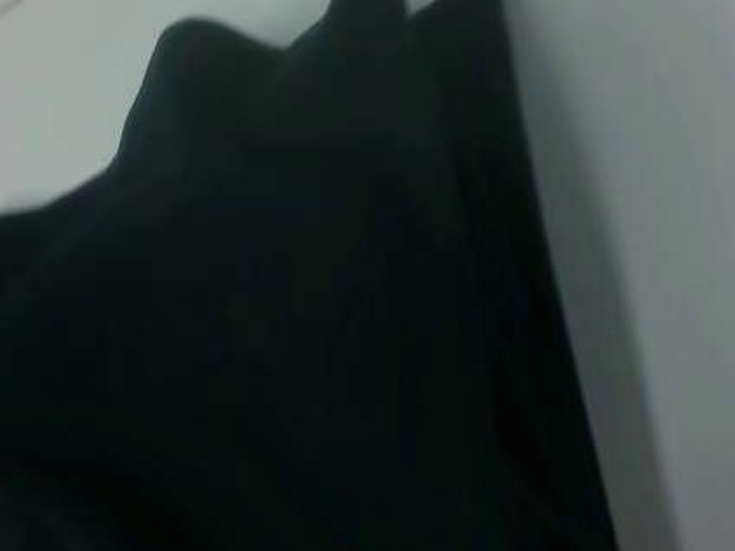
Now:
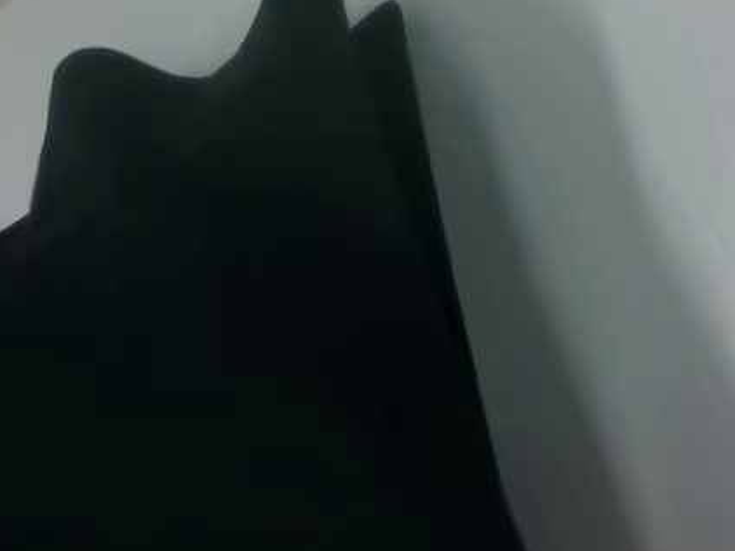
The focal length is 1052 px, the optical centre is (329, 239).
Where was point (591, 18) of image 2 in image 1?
[717, 3]
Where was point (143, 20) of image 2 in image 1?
[218, 2]
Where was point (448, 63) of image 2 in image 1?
[556, 50]
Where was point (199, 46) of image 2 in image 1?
[279, 29]
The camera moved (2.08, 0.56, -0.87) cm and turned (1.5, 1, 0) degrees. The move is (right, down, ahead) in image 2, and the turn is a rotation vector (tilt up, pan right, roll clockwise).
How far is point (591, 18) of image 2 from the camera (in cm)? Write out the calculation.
Same point in image 1: (717, 3)
Lens distortion: small
With the camera's turn undone = (717, 3) rotated by (-1.5, -1, 0) degrees = (694, 33)
Parallax in x = 694 − 591 = 103 px
Pixels from centre = 694 − 329 = 365 px
Depth = (focal length × move right − pixels from centre × move ahead) / parallax = (1052 × 2.08 − 365 × (-0.87)) / 103 = (2188.16 − (-317.55)) / 103 = 2505.71 / 103 = 24.3 cm
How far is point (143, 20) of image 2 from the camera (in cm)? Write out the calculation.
Same point in image 1: (218, 2)
Lens distortion: small
With the camera's turn undone = (218, 2) rotated by (-1.5, -1, 0) degrees = (200, 30)
Parallax in x = 200 − 143 = 57 px
Pixels from centre = 200 − 329 = -129 px
Depth = (focal length × move right − pixels from centre × move ahead) / parallax = (1052 × 2.08 − (-129) × (-0.87)) / 57 = (2188.16 − 112.23) / 57 = 2075.93 / 57 = 36.4 cm
